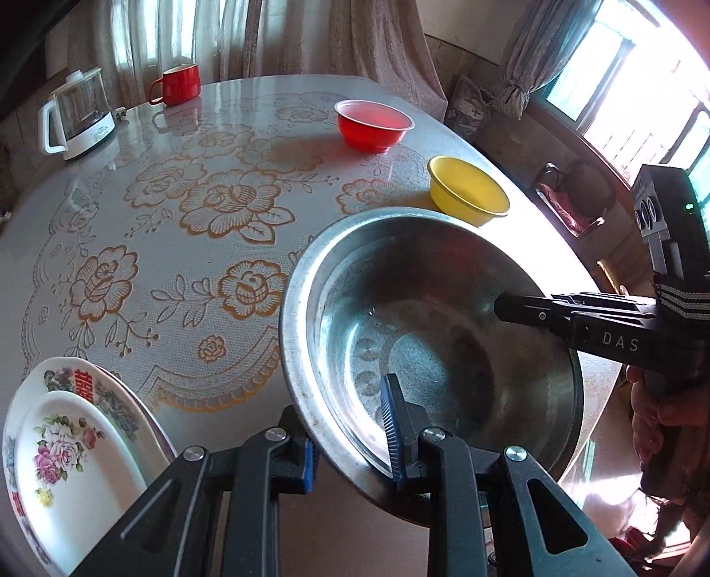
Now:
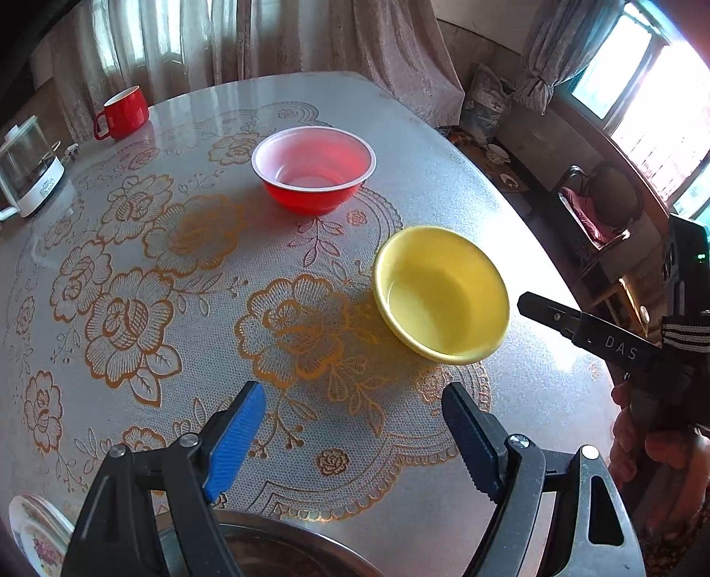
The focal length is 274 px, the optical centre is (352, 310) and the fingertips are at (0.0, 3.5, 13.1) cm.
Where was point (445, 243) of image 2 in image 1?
[468, 171]
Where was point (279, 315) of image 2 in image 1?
[366, 195]
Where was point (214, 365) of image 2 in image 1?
[323, 217]
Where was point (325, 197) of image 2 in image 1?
[388, 136]
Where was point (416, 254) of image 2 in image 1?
[449, 175]
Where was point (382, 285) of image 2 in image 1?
[436, 176]
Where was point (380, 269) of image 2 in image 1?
[432, 169]
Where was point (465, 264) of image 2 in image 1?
[480, 184]
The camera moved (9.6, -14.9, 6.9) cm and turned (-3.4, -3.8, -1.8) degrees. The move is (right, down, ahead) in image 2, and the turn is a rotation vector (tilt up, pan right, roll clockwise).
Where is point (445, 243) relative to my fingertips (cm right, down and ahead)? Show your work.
Same point in image 1: (468, 171)
Lens distortion: too large to triangulate
Depth ≈ 22.2 cm
Right of the camera ≈ 8.0 cm
Down from the camera ≈ -5.7 cm
From the fingertips = (right, down, depth) - fingertips = (8.0, -5.7, 22.2) - (0.0, 3.5, 13.1) = (8.0, -9.2, 9.1) cm
If I closed now, would that point be between the fingertips? no
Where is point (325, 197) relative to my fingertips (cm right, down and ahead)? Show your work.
Same point in image 1: (388, 136)
Lens distortion: too large to triangulate
Depth ≈ 21.4 cm
Right of the camera ≈ -2.3 cm
Down from the camera ≈ -9.4 cm
From the fingertips = (right, down, depth) - fingertips = (-2.3, -9.4, 21.4) - (0.0, 3.5, 13.1) = (-2.3, -12.9, 8.3) cm
If I closed now, would that point be between the fingertips? no
